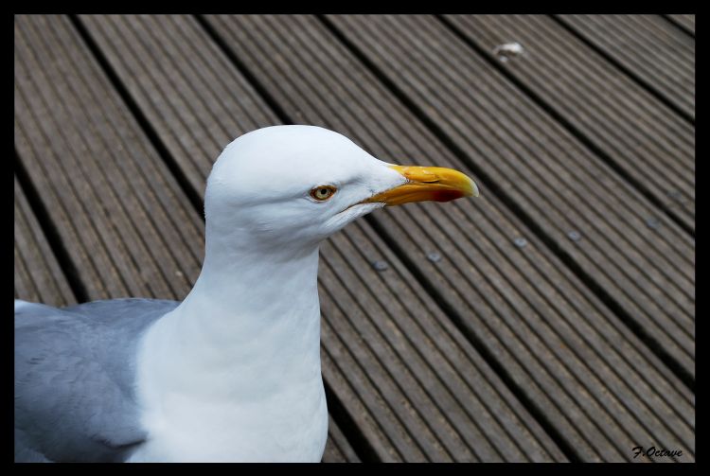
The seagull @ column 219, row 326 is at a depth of 50.0 cm.
